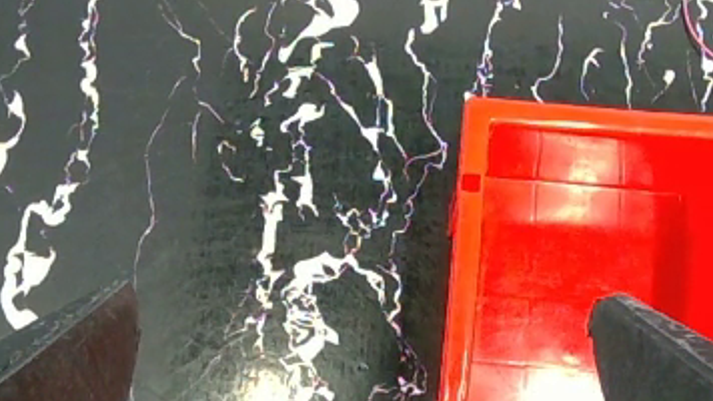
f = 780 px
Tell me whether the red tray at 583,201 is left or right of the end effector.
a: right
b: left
a
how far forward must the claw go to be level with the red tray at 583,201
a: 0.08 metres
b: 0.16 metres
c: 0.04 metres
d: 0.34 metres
b
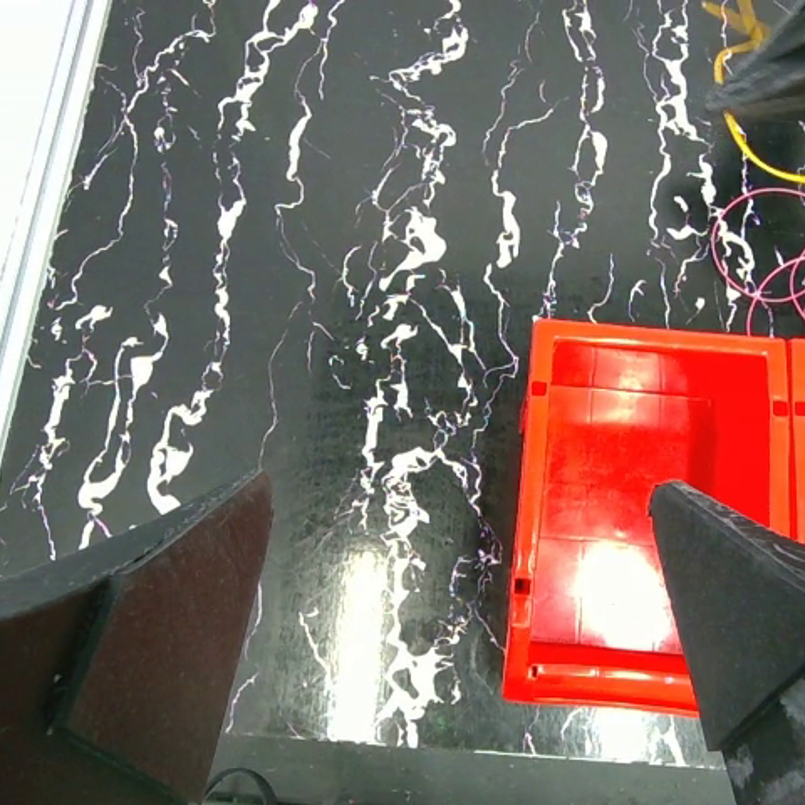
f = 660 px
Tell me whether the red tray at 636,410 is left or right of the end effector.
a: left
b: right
b
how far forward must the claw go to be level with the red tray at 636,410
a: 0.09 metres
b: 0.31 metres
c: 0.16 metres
c
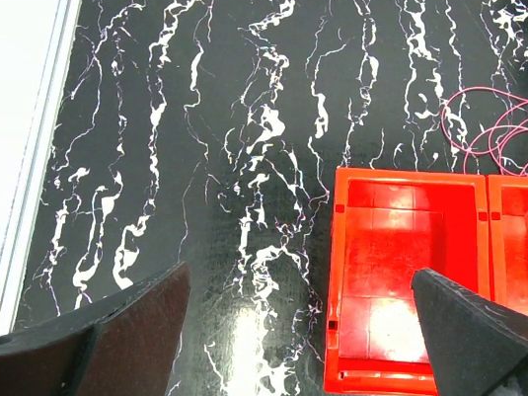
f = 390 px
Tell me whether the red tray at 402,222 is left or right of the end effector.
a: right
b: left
a
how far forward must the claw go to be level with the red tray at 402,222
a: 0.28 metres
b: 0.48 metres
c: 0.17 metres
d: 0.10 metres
c
